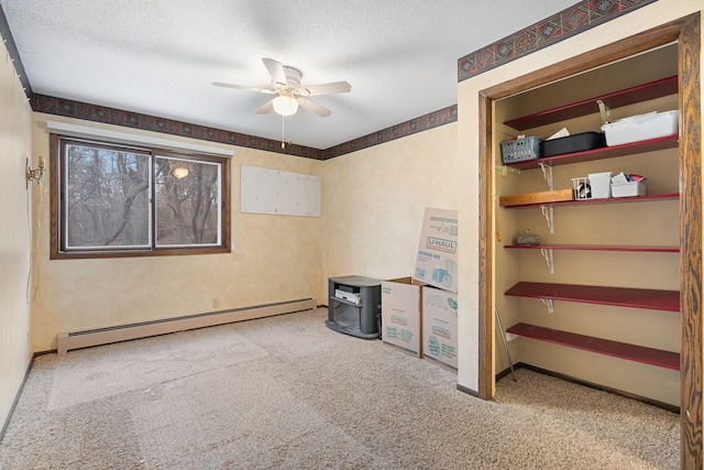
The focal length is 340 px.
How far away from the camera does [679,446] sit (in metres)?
1.82

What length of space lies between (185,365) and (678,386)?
3628mm

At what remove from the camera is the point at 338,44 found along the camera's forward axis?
2307 mm

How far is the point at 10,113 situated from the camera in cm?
220

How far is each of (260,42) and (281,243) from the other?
9.69ft

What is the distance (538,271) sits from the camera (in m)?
2.87

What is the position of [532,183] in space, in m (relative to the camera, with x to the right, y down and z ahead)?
(1.55, -0.44, 2.89)

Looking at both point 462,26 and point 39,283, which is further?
point 39,283

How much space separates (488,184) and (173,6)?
86.6 inches

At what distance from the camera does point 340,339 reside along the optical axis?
3674mm

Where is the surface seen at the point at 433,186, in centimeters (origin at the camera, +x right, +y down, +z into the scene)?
(90, -53, 370)

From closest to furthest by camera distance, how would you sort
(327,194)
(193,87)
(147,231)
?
(193,87)
(147,231)
(327,194)

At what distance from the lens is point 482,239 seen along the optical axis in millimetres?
2324

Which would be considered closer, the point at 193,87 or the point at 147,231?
the point at 193,87

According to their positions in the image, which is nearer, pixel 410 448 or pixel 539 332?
pixel 410 448

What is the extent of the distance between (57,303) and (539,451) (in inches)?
164

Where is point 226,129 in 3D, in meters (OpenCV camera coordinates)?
(-1.59, -1.33, 4.27)

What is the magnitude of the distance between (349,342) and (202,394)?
1.55 metres

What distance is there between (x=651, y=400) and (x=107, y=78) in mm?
4732

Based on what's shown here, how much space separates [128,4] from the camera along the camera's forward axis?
6.28ft

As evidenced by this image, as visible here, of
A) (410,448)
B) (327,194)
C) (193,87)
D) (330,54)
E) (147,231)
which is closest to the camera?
(410,448)

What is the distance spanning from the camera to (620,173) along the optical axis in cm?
221

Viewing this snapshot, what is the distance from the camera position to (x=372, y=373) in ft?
9.18
